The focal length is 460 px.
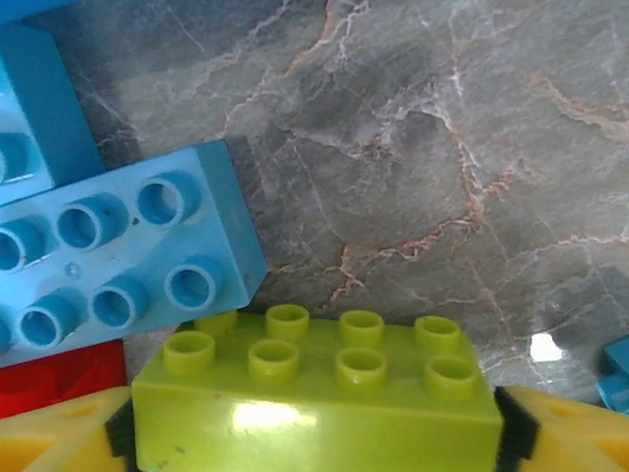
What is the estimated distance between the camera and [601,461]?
0.204ft

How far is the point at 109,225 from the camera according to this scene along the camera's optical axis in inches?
3.33

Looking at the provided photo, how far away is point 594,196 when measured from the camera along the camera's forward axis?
95 millimetres

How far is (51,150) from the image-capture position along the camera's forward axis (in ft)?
0.288

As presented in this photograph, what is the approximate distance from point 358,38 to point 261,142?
1.14 inches

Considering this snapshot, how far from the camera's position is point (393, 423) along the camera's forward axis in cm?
7.6

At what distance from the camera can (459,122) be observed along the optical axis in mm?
94

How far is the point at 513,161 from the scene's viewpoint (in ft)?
0.312

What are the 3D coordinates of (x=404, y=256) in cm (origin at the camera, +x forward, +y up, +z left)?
(10.3, -0.5, -2.0)

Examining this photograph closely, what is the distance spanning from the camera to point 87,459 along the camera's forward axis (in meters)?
0.069

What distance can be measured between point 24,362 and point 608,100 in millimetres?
133

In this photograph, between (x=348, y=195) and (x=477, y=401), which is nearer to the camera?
(x=477, y=401)

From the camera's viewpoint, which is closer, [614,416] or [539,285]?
[614,416]

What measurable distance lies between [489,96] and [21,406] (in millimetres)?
112

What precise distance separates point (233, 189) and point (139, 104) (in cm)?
2.8

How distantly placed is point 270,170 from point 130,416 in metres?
0.055

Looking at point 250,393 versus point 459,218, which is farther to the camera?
point 459,218

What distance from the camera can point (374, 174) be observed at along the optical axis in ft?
0.324

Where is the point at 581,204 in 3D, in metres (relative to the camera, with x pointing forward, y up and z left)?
(0.096, 0.007, -0.056)

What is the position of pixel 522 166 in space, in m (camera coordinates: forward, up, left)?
(0.095, 0.014, -0.043)
